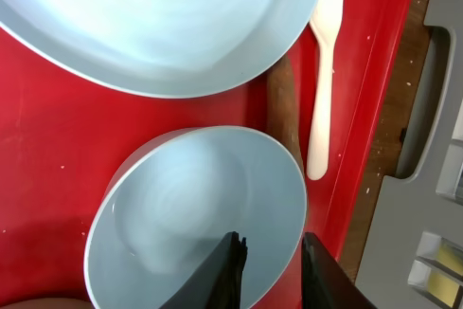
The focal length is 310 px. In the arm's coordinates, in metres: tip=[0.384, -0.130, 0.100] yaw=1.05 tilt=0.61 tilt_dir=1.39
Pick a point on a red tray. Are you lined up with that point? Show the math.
Red tray: pixel (26, 157)
Going straight down, the gripper lands at: (173, 157)
Error right in the picture ~ -0.067 m
Error up in the picture ~ 0.010 m
Picture right, in the arm's axes = (cos(yaw), sin(yaw)) = (cos(1.05), sin(1.05)) = (0.498, 0.867)
Picture up, in the arm's axes = (-sin(yaw), cos(yaw)) = (-0.867, 0.498)
Move = error right * picture right + error up * picture up = -0.067 * (0.498, 0.867) + 0.010 * (-0.867, 0.498) = (-0.042, -0.053) m
Target = tip + move = (0.384, -0.130) + (-0.042, -0.053) = (0.342, -0.183) m
Distance to move = sqrt((-0.042)**2 + (-0.053)**2) = 0.068 m
Lined up (within 0.02 m)? 0.068 >= 0.02, so no
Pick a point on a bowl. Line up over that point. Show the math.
Bowl: pixel (187, 204)
Going straight down, the gripper lands at: (173, 157)
Error right in the picture ~ 0.008 m
Error up in the picture ~ -0.034 m
Picture right, in the arm's axes = (cos(yaw), sin(yaw)) = (cos(1.05), sin(1.05)) = (0.498, 0.867)
Picture up, in the arm's axes = (-sin(yaw), cos(yaw)) = (-0.867, 0.498)
Move = error right * picture right + error up * picture up = 0.008 * (0.498, 0.867) + (-0.034) * (-0.867, 0.498) = (0.033, -0.010) m
Target = tip + move = (0.384, -0.130) + (0.033, -0.010) = (0.417, -0.140) m
Distance to move = sqrt(0.033**2 + (-0.010)**2) = 0.034 m
Lined up to begin with (within 0.02 m)? 0.034 >= 0.02, so no
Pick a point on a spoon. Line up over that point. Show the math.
Spoon: pixel (322, 72)
Going straight down, the gripper lands at: (173, 157)
Error right in the picture ~ 0.109 m
Error up in the picture ~ 0.047 m
Picture right, in the arm's axes = (cos(yaw), sin(yaw)) = (cos(1.05), sin(1.05)) = (0.498, 0.867)
Picture up, in the arm's axes = (-sin(yaw), cos(yaw)) = (-0.867, 0.498)
Move = error right * picture right + error up * picture up = 0.109 * (0.498, 0.867) + 0.047 * (-0.867, 0.498) = (0.014, 0.118) m
Target = tip + move = (0.384, -0.130) + (0.014, 0.118) = (0.398, -0.012) m
Distance to move = sqrt(0.014**2 + 0.118**2) = 0.119 m
Lined up to begin with (within 0.02 m)? 0.119 >= 0.02, so no
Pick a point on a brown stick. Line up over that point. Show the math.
Brown stick: pixel (285, 110)
Going straight down, the gripper lands at: (173, 157)
Error right in the picture ~ 0.072 m
Error up in the picture ~ 0.024 m
Picture right, in the arm's axes = (cos(yaw), sin(yaw)) = (cos(1.05), sin(1.05)) = (0.498, 0.867)
Picture up, in the arm's axes = (-sin(yaw), cos(yaw)) = (-0.867, 0.498)
Move = error right * picture right + error up * picture up = 0.072 * (0.498, 0.867) + 0.024 * (-0.867, 0.498) = (0.015, 0.074) m
Target = tip + move = (0.384, -0.130) + (0.015, 0.074) = (0.399, -0.056) m
Distance to move = sqrt(0.015**2 + 0.074**2) = 0.076 m
Lined up to begin with (within 0.02 m)? 0.076 >= 0.02, so no
